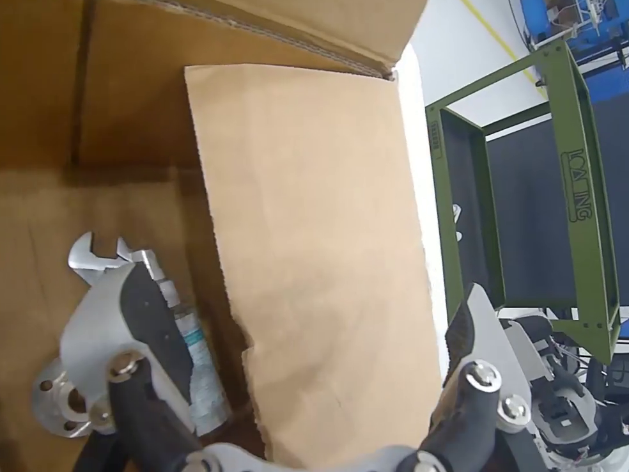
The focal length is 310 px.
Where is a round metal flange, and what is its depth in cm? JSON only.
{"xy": [52, 401], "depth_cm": 17.8}
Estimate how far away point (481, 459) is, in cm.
6.6
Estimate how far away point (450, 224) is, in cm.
88.8
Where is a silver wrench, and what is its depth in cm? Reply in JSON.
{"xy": [82, 258], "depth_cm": 19.8}
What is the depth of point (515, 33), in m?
3.299
